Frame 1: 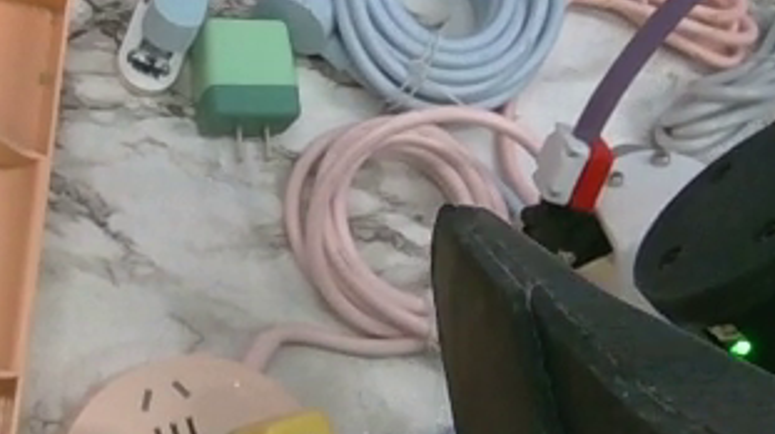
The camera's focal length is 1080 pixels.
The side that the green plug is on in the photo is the left.
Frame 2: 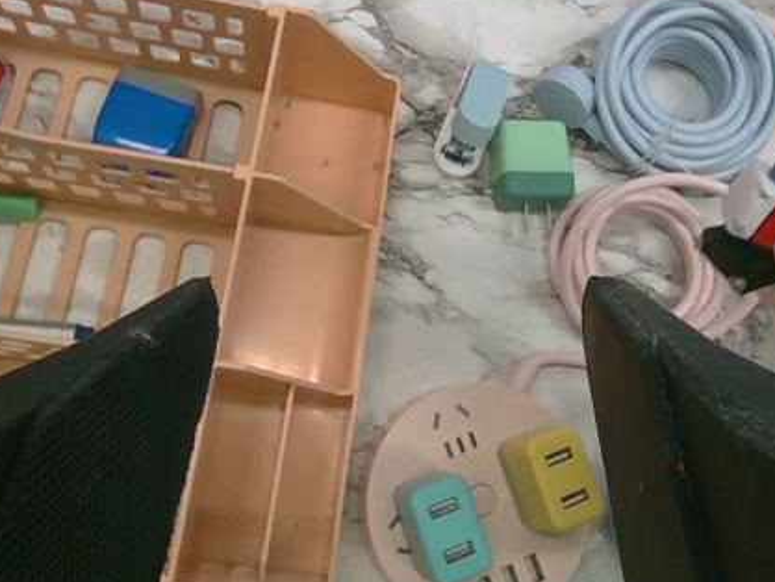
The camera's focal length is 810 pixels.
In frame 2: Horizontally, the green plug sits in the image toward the right.
